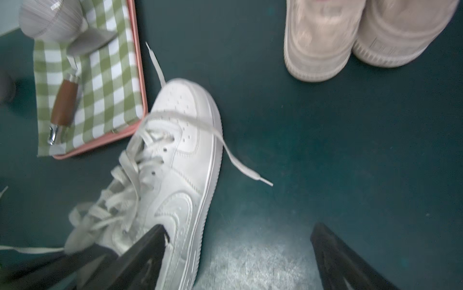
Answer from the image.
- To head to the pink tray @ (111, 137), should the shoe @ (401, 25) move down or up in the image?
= down
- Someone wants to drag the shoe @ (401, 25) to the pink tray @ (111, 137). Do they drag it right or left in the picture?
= left
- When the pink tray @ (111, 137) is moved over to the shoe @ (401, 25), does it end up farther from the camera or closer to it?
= closer
